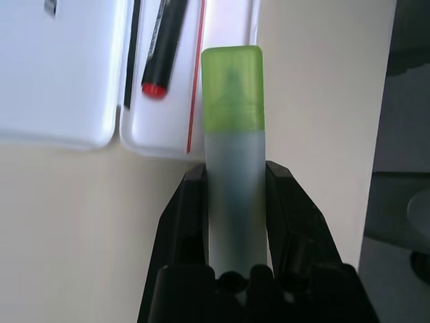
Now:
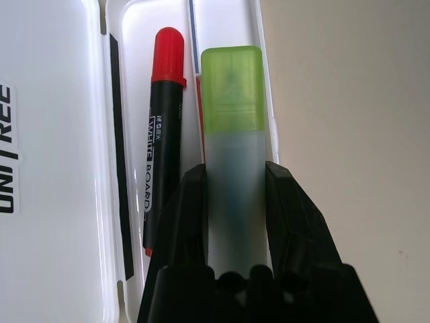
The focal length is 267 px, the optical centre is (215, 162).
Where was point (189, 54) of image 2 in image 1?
out of view
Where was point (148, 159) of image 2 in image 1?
[158, 19]
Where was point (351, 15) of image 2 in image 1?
out of view
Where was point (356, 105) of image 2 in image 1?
[326, 13]
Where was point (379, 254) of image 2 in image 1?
[316, 126]
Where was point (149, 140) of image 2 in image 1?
[161, 5]
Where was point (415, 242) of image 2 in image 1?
[345, 121]
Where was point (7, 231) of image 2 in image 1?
[52, 25]
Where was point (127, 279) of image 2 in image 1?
[126, 109]
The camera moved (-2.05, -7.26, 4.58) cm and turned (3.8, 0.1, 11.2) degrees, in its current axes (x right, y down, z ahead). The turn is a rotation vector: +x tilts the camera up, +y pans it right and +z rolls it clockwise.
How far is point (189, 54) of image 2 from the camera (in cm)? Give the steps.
Match in image 1: out of view, so can't triangulate
Depth by eye ≈ 15.0 cm
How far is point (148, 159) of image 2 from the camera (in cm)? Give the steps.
Match in image 1: (158, 19)
Lens distortion: small
Without the rotation = (158, 19) rotated by (-3.8, -0.1, -11.2) degrees = (135, 54)
Disparity in y = 54 - 159 = -105 px
Pixels from centre = 54 - 162 = -108 px
Depth = (focal length × move down - pixels from centre × move ahead) / disparity = (267 × (-7.26) - (-108) × 4.58) / (-105) = (-1938.42 - (-494.64)) / (-105) = -1443.78 / (-105) = 13.8 cm
